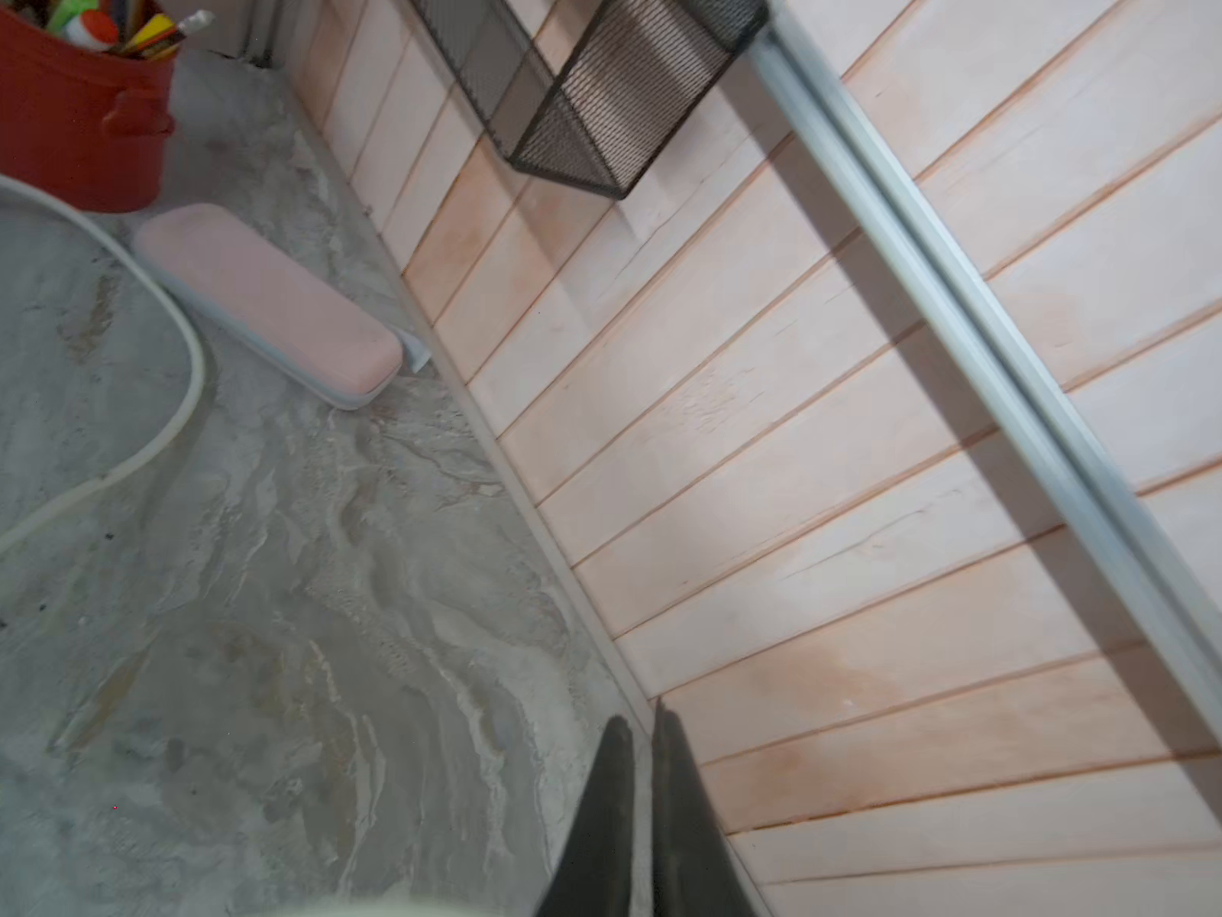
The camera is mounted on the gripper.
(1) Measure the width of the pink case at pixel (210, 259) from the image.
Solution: Around 2.7 inches, I'd say.
